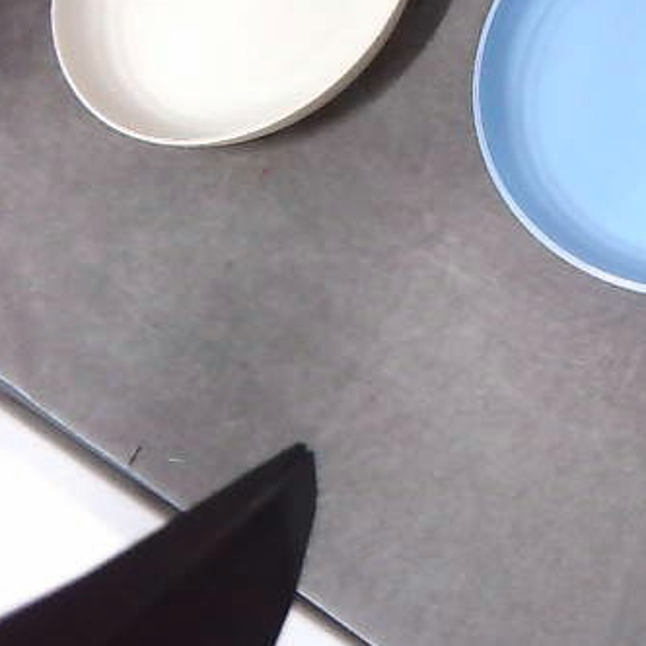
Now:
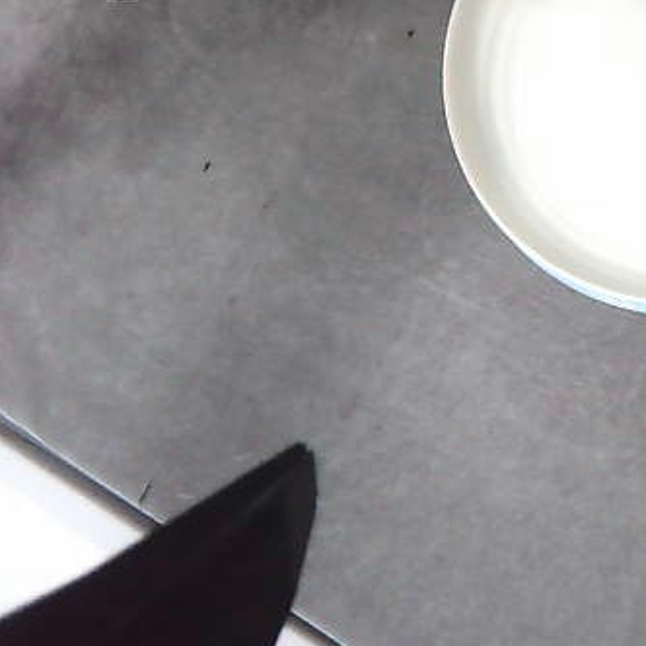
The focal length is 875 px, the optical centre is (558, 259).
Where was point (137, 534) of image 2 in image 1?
[127, 504]
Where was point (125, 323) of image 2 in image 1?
[120, 284]
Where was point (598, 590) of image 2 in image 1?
[588, 568]
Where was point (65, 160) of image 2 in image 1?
[63, 117]
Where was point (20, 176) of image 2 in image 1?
[17, 131]
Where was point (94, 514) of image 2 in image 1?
[83, 474]
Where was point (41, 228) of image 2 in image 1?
[37, 185]
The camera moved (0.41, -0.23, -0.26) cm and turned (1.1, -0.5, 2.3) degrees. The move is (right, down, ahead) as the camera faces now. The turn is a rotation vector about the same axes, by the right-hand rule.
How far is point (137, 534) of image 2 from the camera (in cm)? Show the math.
In image 1: (127, 504)
Lens distortion: small
Without the rotation = (127, 504) rotated by (-1.1, 0.5, -2.3) degrees = (145, 538)
Shift in x = 145 − 137 = 8 px, too small to triangulate
Depth by eye ≈ 39.0 cm
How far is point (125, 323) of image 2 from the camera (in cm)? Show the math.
In image 1: (120, 284)
Lens distortion: small
Without the rotation = (120, 284) rotated by (-1.1, 0.5, -2.3) degrees = (131, 318)
Shift in x = 131 − 125 = 6 px, too small to triangulate
Depth by eye ≈ 42.5 cm
